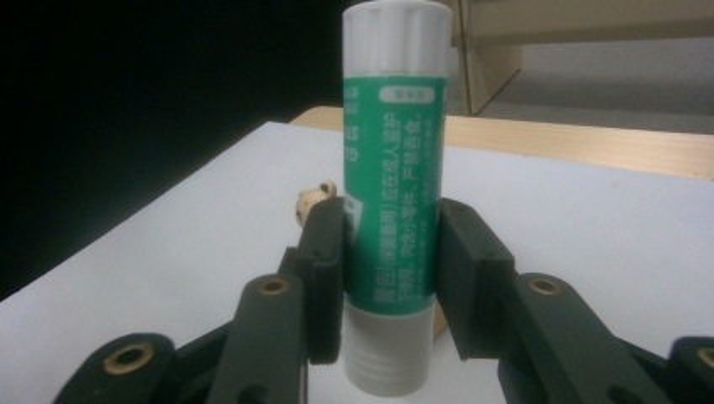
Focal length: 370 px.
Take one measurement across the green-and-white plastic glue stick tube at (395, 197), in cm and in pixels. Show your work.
Actual size ~ 1.9 cm
Edges: (346, 197), (438, 197)
Size in pixels = 438 - 346 = 92 px
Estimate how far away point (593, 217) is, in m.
0.264
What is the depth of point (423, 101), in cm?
6.8
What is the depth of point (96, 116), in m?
0.424
